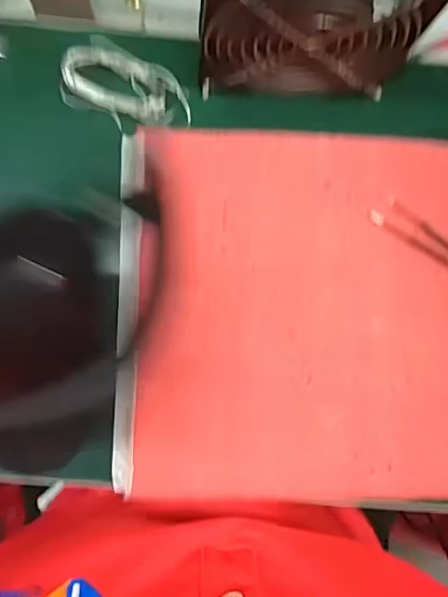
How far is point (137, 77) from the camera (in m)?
0.338
